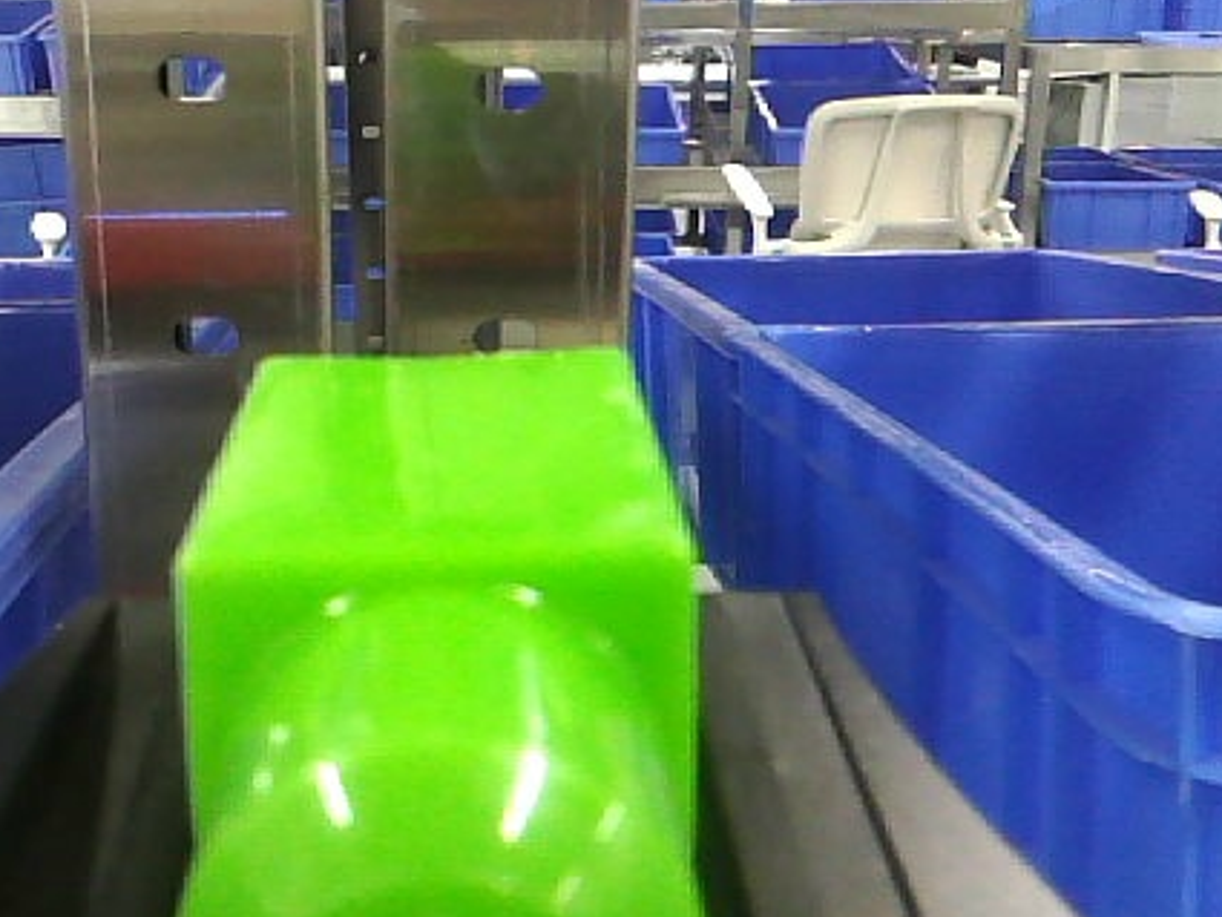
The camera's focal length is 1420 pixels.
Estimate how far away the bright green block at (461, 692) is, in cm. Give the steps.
Actual size ≈ 3.1 cm
Opposite edges: (185, 692), (697, 692)
Apparent size = 697 - 185 = 512 px
Distance from the camera = focal length · actual size / apparent size = 1420 · 3.1 / 512 = 8.6 cm
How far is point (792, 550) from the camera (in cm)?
50.5
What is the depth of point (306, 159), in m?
0.252
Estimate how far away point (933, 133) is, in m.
2.432
